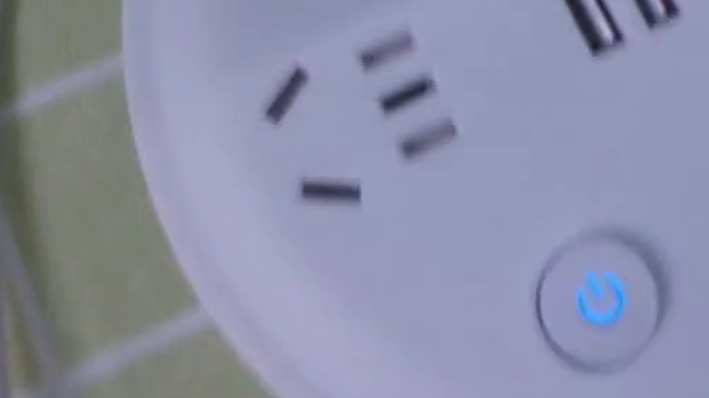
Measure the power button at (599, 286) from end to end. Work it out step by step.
Actual span ≈ 1.6 cm
Edges: (599, 235), (599, 370)
Span in the image = 370 - 235 = 135 px
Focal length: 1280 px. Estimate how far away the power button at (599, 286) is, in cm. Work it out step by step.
Distance from the camera = focal length · actual span / span in the image = 1280 · 1.6 / 135 = 15.2 cm
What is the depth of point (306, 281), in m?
0.160
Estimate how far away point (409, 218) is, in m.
0.161
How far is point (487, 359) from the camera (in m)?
0.159
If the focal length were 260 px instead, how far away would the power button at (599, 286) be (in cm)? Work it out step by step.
Distance from the camera = focal length · actual span / span in the image = 260 · 1.6 / 135 = 3.1 cm
